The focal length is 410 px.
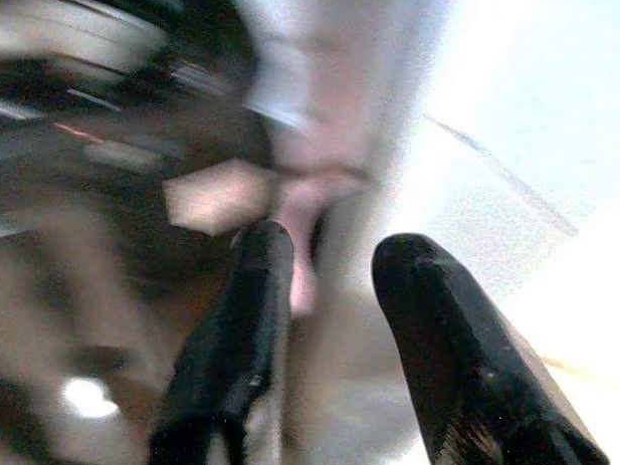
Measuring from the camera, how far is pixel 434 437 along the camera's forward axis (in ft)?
0.222

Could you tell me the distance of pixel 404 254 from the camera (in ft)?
0.281

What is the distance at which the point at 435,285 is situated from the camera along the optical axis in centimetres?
7.2

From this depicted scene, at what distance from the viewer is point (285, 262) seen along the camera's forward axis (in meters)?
0.081

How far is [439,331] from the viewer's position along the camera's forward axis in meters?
0.065

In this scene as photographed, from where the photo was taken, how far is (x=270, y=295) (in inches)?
2.62

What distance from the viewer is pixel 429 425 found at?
0.070m

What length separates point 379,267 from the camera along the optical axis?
0.094 m

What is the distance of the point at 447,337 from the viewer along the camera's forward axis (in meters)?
0.063
